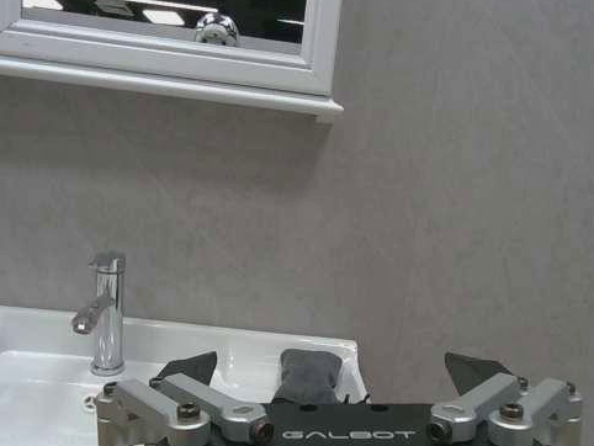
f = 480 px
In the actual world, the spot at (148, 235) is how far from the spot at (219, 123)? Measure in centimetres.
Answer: approx. 22.0cm
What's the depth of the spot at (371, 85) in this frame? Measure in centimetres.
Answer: approx. 78.9cm
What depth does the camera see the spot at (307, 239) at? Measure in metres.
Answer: approx. 0.815m
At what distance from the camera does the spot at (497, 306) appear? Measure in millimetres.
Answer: approx. 836mm
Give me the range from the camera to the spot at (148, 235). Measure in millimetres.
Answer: approx. 804mm
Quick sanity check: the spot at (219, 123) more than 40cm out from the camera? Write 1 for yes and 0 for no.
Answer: 1
